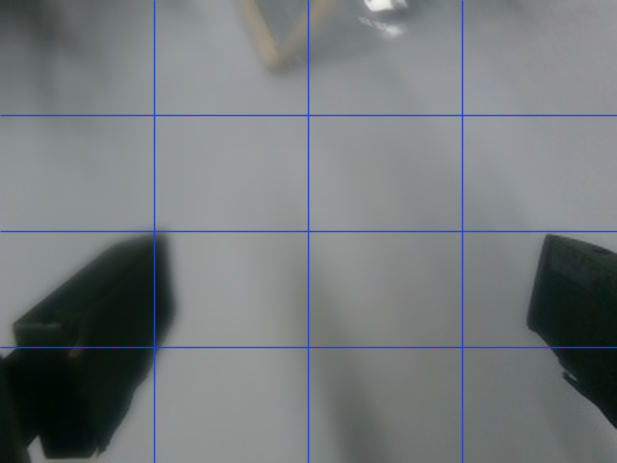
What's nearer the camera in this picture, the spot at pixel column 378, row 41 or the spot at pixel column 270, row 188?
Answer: spot at pixel column 270, row 188
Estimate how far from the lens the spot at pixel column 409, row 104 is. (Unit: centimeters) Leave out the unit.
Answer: 24.2
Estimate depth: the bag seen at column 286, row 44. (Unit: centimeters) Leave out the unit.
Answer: 24.2
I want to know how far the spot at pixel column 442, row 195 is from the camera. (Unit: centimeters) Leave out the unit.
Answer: 21.9
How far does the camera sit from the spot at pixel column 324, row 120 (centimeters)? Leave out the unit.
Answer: 24.0
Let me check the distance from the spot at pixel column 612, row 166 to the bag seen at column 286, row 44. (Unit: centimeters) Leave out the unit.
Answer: 19.1
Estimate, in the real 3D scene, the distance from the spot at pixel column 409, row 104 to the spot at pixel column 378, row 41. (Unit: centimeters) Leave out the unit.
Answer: 5.2
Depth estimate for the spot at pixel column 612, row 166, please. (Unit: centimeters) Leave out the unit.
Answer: 22.2
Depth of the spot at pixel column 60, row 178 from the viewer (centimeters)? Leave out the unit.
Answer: 23.3
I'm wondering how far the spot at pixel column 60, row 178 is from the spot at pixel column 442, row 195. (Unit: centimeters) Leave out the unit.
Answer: 20.9
